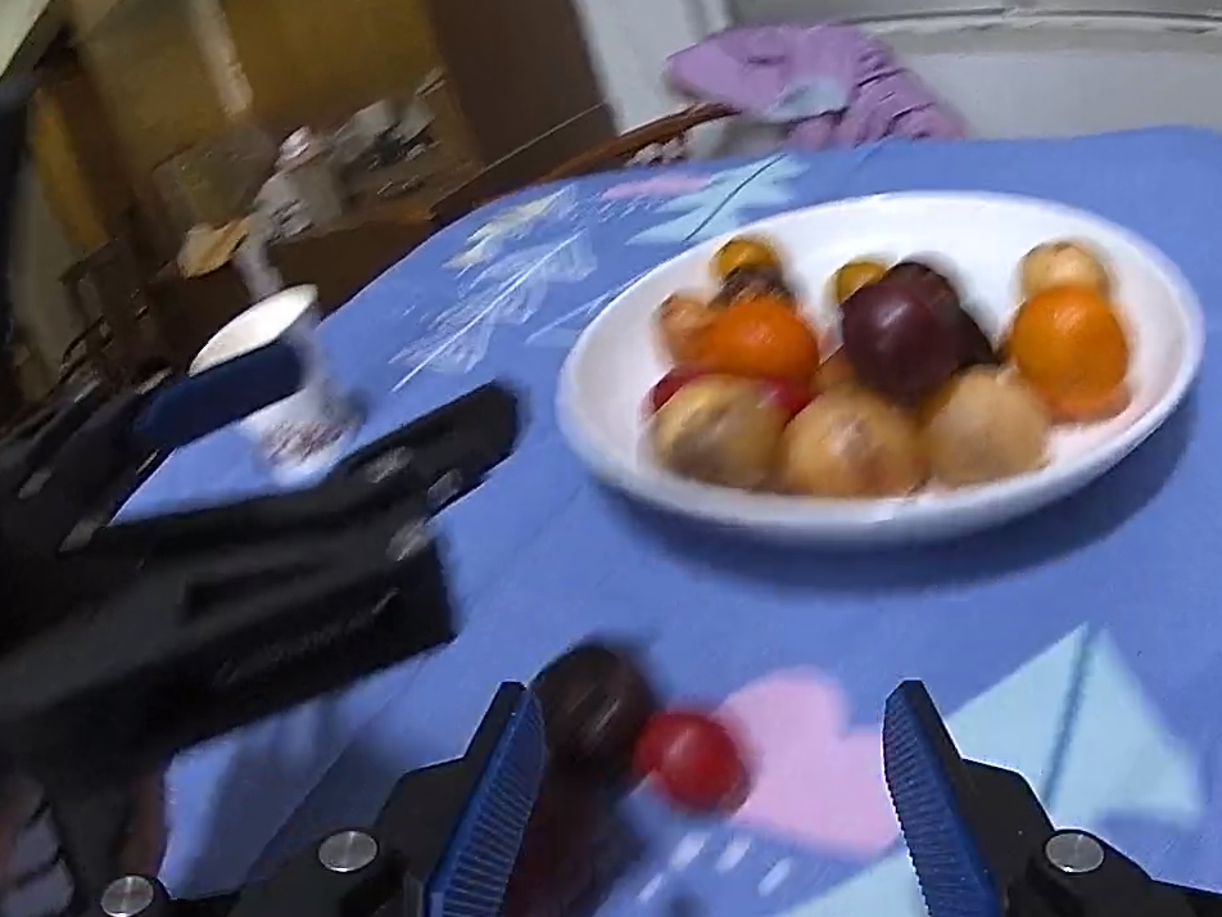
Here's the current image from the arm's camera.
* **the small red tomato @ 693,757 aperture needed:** 0.032 m
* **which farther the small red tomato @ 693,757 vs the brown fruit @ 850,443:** the brown fruit
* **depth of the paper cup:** 0.381 m
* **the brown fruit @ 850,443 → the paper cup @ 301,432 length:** 0.302 m
